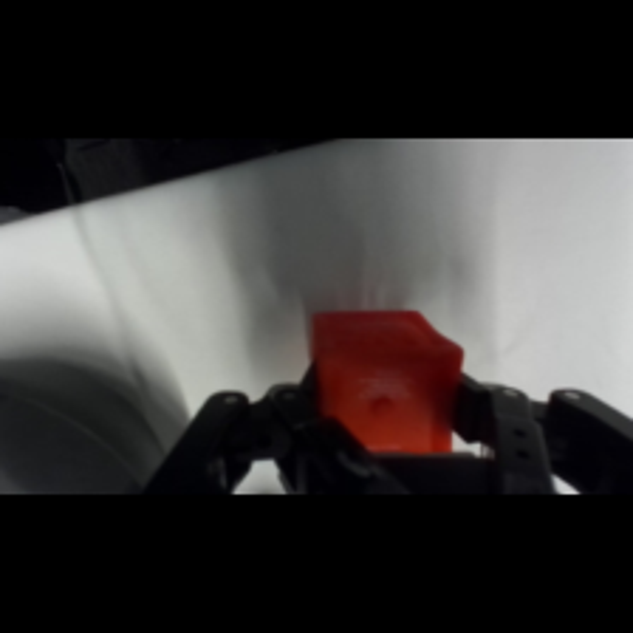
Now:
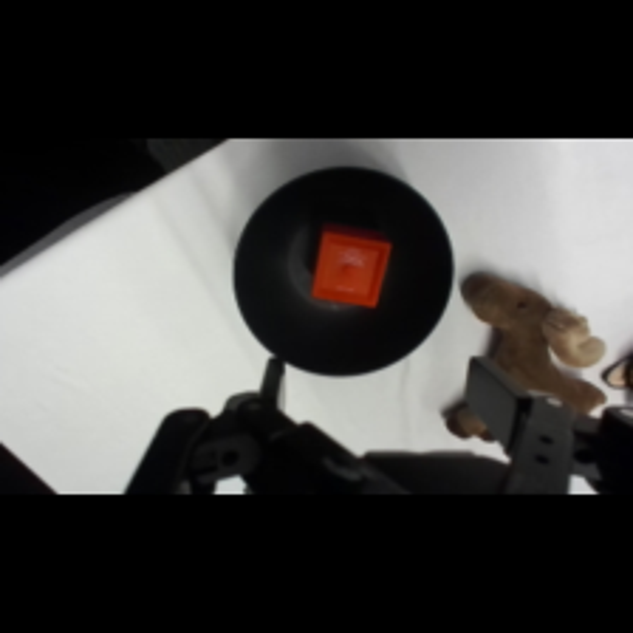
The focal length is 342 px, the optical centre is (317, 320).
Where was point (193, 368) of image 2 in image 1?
out of view
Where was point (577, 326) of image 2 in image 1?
out of view
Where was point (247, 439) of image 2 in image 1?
on the gripper
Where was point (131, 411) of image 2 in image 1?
out of view
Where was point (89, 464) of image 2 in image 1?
out of view
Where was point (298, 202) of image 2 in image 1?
out of view
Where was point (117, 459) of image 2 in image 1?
out of view
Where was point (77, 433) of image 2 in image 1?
out of view
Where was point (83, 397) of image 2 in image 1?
out of view
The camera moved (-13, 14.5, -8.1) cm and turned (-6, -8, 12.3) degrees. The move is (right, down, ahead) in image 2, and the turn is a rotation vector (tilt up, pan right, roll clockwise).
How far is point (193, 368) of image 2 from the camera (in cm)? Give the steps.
In image 1: out of view, so can't triangulate
Estimated depth ≈ 38.5 cm
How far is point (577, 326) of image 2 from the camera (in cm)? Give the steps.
In image 1: out of view, so can't triangulate
Estimated depth ≈ 29.0 cm
